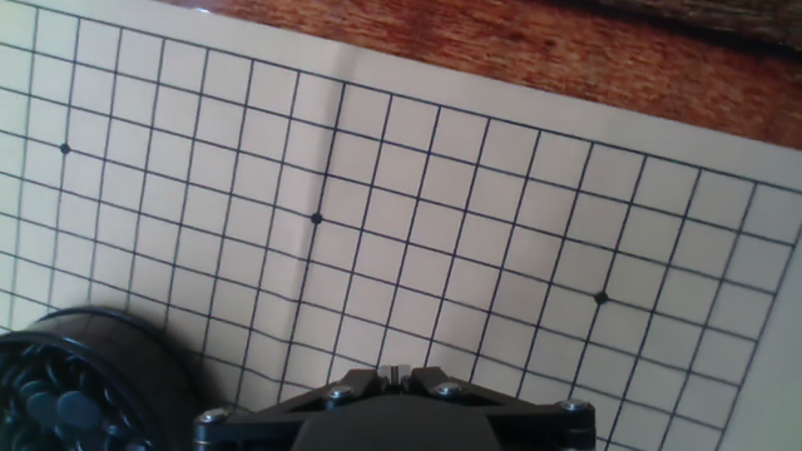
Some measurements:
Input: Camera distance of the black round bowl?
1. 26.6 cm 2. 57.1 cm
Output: 1
